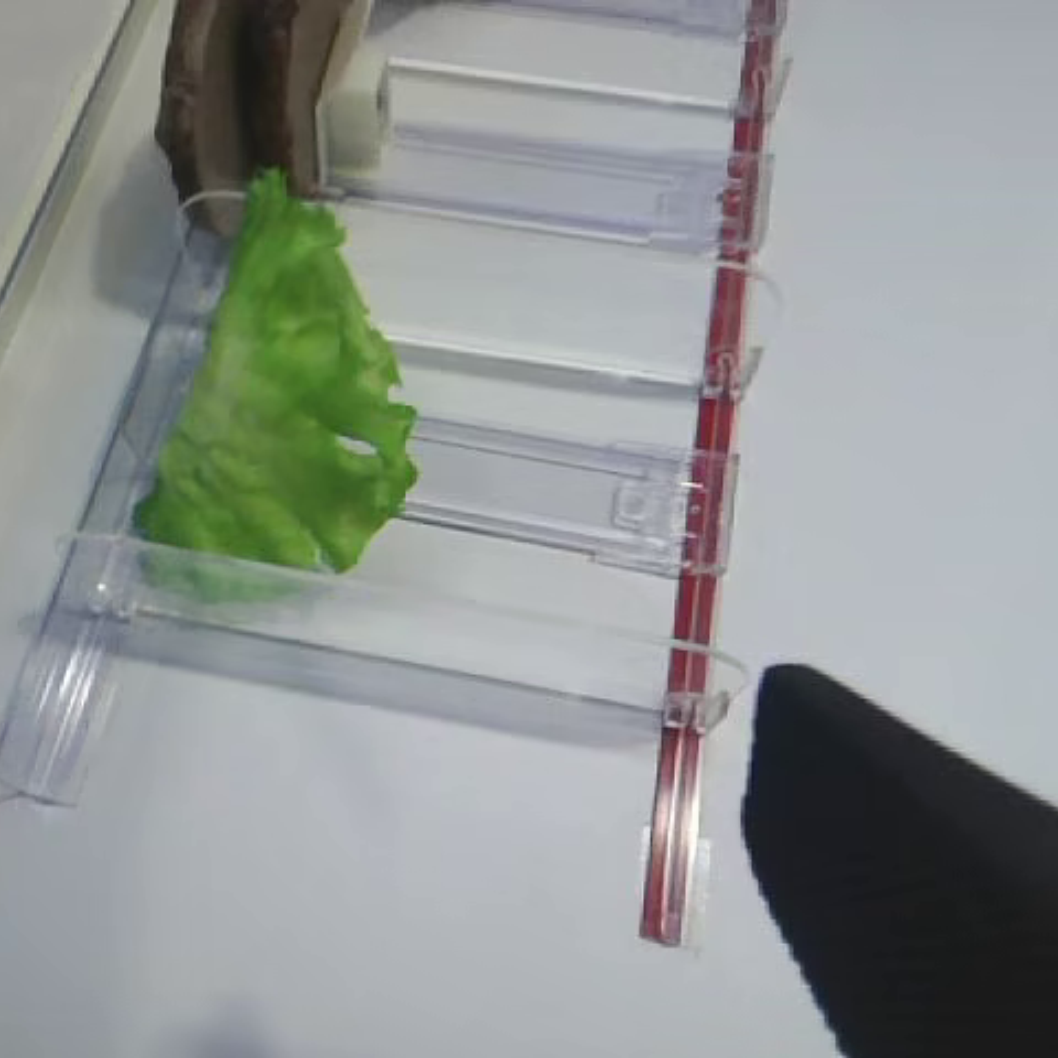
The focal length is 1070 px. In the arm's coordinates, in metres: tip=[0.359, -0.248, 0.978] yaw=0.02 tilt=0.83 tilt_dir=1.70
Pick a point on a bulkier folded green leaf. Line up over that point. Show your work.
Bulkier folded green leaf: pixel (285, 406)
Going straight down, the gripper lands at: (442, 919)
Gap right in the image ≈ -0.034 m
Gap up in the image ≈ 0.114 m
Image right, in the arm's axes = (cos(yaw), sin(yaw)) = (cos(0.02), sin(0.02)) = (1.000, 0.020)
Image up, in the arm's axes = (-sin(yaw), cos(yaw)) = (-0.020, 1.000)
Move = gap right × image right + gap up × image up = -0.034 × (1.000, 0.020) + 0.114 × (-0.020, 1.000) = (-0.036, 0.113) m
New position = tip + move = (0.359, -0.248) + (-0.036, 0.113) = (0.323, -0.135) m
Length of the move = √((-0.036)² + 0.113²) = 0.119 m
Lined up before moving (within 0.02 m)? 0.119 ≥ 0.02, so no
